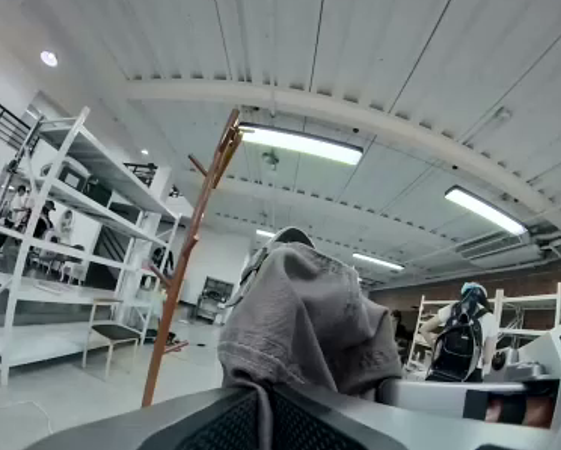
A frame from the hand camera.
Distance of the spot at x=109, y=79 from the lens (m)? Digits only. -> 1.948
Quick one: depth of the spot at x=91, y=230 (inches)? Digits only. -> 160.3
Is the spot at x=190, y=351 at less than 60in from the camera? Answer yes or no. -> No.
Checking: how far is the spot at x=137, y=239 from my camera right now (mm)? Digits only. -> 3003
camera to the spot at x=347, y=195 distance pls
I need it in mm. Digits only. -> 3624
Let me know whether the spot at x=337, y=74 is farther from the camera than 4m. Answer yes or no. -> No.
